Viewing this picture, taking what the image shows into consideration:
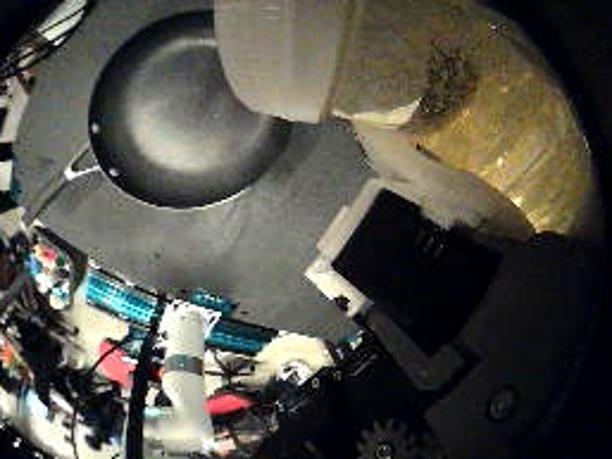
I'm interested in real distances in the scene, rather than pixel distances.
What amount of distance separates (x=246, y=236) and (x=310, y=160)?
16.3cm

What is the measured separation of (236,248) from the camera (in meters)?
0.294

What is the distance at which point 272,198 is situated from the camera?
289 millimetres

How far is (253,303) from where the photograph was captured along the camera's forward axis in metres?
0.348

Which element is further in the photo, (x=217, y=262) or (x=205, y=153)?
(x=217, y=262)

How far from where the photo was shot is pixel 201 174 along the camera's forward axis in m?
0.226

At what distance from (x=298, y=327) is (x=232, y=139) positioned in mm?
430

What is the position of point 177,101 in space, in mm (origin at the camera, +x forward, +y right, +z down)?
(182, -166, -182)

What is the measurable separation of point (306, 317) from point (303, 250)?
7.45 inches

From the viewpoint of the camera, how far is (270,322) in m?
0.385

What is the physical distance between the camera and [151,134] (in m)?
0.182

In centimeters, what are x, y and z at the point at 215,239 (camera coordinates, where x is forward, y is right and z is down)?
(27.4, -14.5, 1.4)

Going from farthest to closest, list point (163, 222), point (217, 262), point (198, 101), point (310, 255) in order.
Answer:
point (310, 255), point (217, 262), point (163, 222), point (198, 101)

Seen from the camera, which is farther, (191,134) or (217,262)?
(217,262)

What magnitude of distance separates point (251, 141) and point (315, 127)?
0.345ft

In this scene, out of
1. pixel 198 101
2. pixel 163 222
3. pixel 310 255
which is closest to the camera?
pixel 198 101

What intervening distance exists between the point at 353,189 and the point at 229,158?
0.220m

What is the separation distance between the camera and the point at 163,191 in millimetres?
199

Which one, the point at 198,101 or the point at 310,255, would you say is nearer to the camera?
the point at 198,101

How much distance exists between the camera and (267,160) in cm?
22.2

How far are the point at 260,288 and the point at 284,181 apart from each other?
208 millimetres

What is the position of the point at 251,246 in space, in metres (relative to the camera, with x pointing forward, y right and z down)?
(0.303, -0.092, 0.028)

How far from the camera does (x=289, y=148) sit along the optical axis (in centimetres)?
27.1
